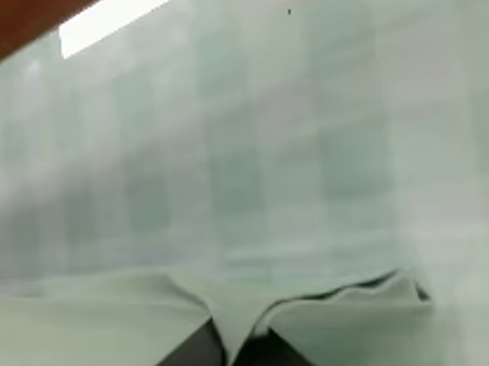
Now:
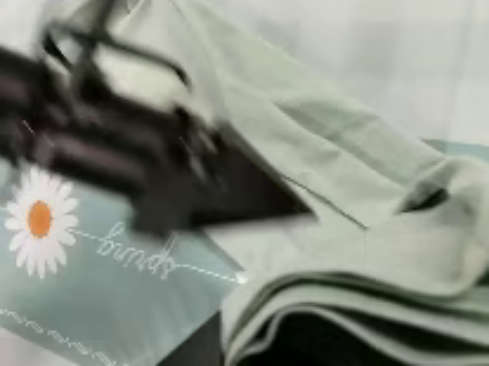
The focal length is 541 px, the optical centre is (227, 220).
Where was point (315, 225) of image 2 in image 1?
out of view
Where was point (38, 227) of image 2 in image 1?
out of view
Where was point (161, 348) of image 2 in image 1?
out of view
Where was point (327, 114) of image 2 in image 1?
out of view
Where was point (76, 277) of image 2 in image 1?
out of view
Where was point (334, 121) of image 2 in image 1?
out of view
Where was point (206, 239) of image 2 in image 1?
out of view
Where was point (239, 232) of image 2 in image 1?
out of view
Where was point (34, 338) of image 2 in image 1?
out of view
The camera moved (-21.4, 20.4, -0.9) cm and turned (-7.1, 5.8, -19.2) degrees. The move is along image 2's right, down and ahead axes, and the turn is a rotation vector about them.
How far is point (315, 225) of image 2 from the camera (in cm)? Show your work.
Match in image 1: out of view, so can't triangulate
Estimated depth ≈ 40.7 cm
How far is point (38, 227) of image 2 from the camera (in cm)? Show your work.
Match in image 1: out of view, so can't triangulate
Estimated depth ≈ 59.6 cm
